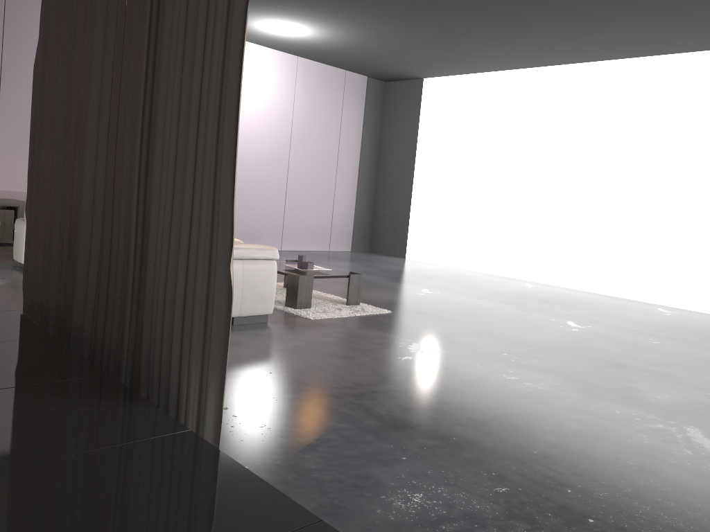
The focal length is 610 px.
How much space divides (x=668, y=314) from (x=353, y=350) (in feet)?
14.6

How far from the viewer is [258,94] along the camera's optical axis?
898 cm

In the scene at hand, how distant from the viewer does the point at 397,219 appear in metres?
10.5

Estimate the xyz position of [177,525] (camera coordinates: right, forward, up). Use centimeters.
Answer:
(-32, 112, -53)

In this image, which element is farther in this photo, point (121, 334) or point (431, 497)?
point (121, 334)

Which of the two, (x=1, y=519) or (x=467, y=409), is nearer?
(x=1, y=519)

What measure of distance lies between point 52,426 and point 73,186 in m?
1.41

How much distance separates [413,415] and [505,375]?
1.00m

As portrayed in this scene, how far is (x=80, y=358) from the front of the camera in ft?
6.81

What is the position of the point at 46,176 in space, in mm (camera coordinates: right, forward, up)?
(-1463, 2909, 278)

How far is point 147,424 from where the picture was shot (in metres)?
1.57

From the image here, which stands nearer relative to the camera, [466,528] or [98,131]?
[466,528]

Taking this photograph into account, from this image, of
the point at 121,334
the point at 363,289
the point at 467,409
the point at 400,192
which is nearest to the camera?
the point at 121,334

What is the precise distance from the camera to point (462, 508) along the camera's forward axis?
1904 millimetres

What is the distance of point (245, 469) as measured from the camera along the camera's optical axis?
1375mm

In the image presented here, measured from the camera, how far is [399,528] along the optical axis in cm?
176

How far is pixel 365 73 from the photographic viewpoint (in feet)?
33.3

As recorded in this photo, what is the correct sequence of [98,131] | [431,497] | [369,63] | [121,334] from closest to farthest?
[431,497]
[121,334]
[98,131]
[369,63]

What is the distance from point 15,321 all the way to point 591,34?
6.52 metres

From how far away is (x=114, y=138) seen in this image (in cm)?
235

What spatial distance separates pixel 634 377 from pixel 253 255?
252 cm

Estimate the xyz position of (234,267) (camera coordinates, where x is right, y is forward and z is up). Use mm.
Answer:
(-792, 4043, -211)

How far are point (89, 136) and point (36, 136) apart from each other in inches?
26.0
